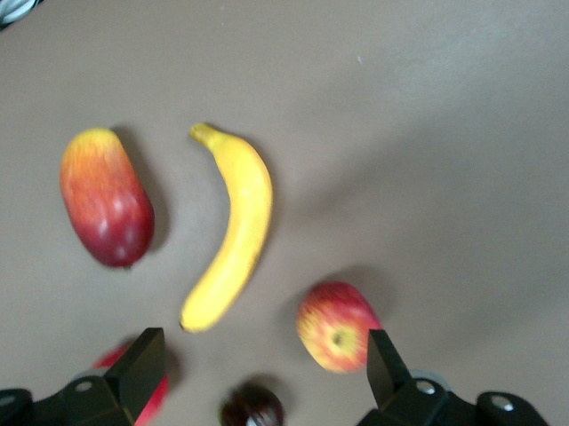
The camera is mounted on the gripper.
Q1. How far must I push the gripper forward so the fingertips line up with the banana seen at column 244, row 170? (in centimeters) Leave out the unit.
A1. 13.4

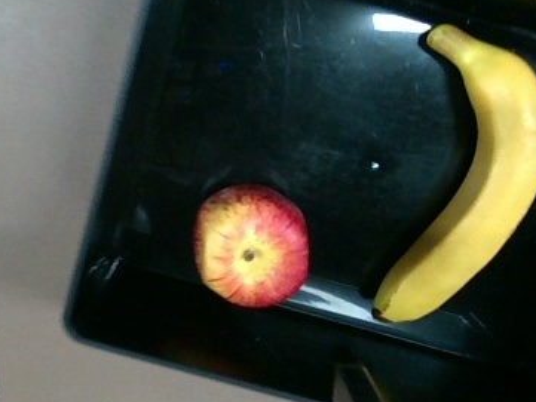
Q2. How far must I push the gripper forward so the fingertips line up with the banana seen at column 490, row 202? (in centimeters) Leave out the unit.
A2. 18.0

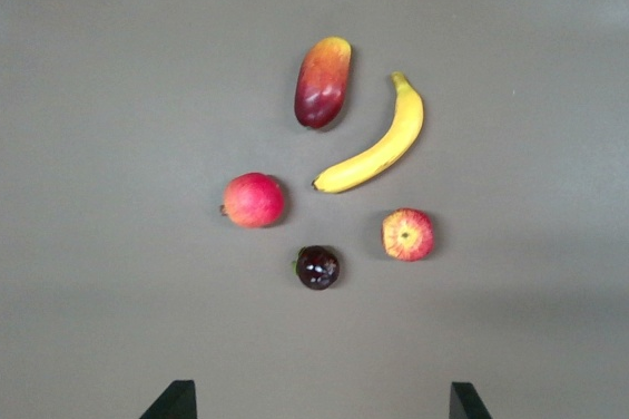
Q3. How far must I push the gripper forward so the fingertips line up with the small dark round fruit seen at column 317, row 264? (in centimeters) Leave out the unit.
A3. 41.1

